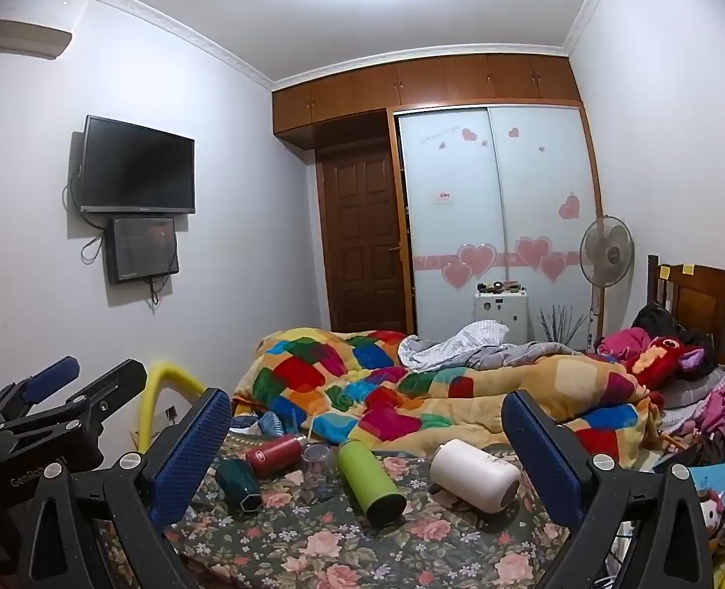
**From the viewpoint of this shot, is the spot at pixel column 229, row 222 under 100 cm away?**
no

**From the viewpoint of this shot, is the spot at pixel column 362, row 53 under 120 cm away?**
no

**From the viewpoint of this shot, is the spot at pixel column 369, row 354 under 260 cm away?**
yes

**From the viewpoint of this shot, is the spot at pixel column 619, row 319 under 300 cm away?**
yes

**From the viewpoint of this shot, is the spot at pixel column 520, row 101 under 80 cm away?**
no

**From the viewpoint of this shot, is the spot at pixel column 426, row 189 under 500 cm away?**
yes

